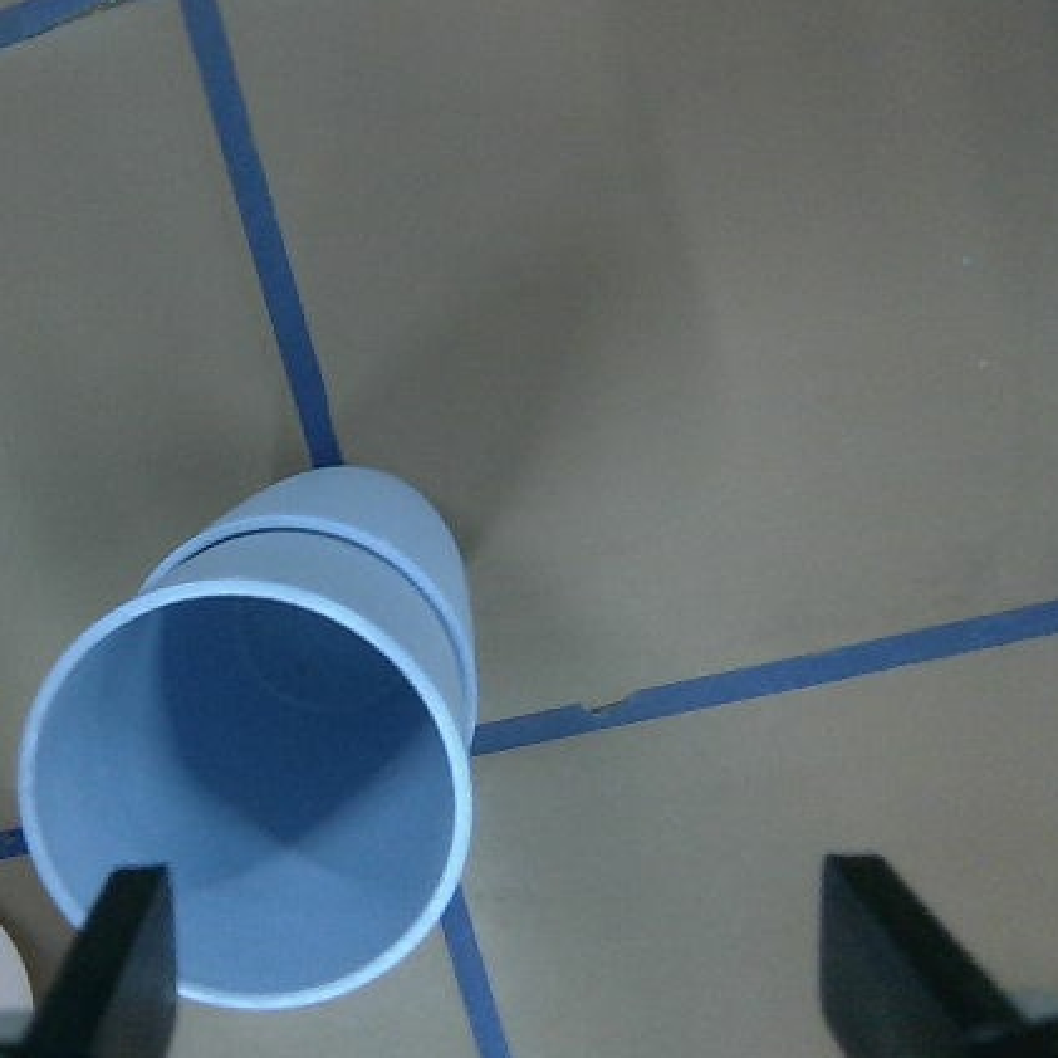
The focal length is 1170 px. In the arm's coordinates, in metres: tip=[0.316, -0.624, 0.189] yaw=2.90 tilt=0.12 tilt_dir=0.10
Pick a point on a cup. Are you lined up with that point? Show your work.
Cup: pixel (257, 732)
Going straight down, the gripper lands at: (520, 572)
Offset right in the picture ~ -0.067 m
Offset up in the picture ~ -0.032 m
Picture right, in the arm's axes = (cos(yaw), sin(yaw)) = (cos(2.90), sin(2.90)) = (-0.971, 0.239)
Picture up, in the arm's axes = (-sin(yaw), cos(yaw)) = (-0.239, -0.971)
Move = offset right * picture right + offset up * picture up = -0.067 * (-0.971, 0.239) + (-0.032) * (-0.239, -0.971) = (0.073, 0.015) m
Target = tip + move = (0.316, -0.624) + (0.073, 0.015) = (0.389, -0.609) m
Distance to move = sqrt(0.073**2 + 0.015**2) = 0.075 m
Lined up (within 0.02 m)? 0.075 >= 0.02, so no
